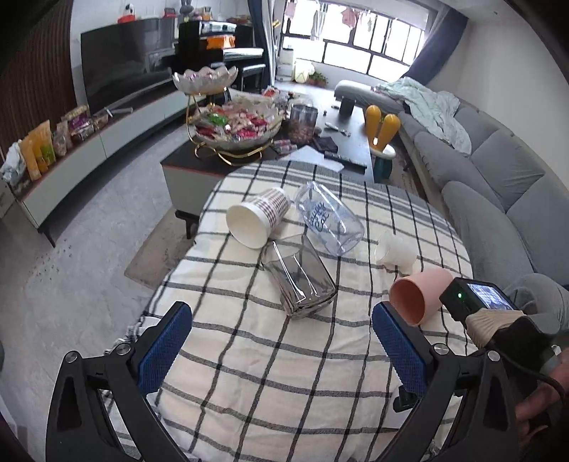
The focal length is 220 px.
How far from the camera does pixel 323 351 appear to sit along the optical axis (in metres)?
0.248

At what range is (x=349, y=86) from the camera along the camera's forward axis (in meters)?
1.923

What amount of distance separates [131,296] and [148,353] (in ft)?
2.916

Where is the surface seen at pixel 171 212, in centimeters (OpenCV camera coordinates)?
(-56.9, -15.0, 102.2)

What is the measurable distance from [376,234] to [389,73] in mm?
4672

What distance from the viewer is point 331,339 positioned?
0.259 m

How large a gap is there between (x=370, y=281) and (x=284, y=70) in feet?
15.495

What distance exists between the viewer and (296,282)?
9.85 inches

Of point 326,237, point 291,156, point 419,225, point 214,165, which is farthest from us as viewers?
point 291,156

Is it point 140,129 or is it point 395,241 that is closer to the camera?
point 395,241

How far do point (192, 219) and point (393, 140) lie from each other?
220.0cm

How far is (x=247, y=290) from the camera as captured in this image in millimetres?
289

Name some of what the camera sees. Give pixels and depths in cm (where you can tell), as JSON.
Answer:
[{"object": "coffee table", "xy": [263, 149]}, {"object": "small white cup", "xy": [393, 251], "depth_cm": 31.5}, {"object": "clear printed cup", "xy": [329, 220]}, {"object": "smoky glass tumbler", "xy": [299, 277]}, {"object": "paper cup", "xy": [258, 220], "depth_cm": 28.9}, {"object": "grey sofa", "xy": [498, 199]}]

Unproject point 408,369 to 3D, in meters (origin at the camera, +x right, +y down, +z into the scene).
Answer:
(0.050, 0.051, 0.065)

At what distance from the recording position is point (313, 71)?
3.428 meters

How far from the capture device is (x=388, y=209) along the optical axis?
17.15 inches

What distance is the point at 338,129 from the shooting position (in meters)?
0.922

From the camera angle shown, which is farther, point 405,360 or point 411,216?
point 411,216
